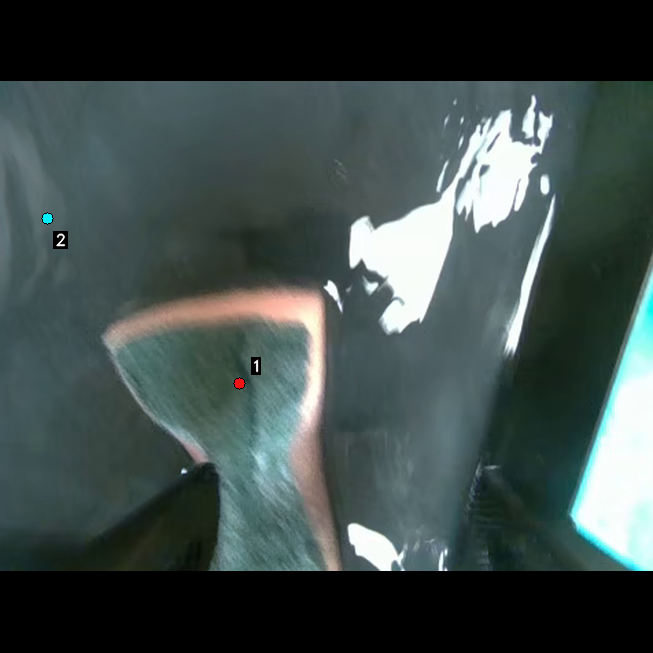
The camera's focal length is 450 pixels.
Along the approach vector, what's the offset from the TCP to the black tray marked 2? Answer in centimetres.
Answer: 5.2 cm
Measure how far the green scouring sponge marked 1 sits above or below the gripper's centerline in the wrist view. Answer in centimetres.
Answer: up by 1.2 cm
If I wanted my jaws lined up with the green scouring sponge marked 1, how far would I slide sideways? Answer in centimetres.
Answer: left by 2.6 cm
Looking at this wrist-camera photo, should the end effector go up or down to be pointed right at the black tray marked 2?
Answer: up
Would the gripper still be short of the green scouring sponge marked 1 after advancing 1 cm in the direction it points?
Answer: yes
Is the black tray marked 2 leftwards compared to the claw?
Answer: yes
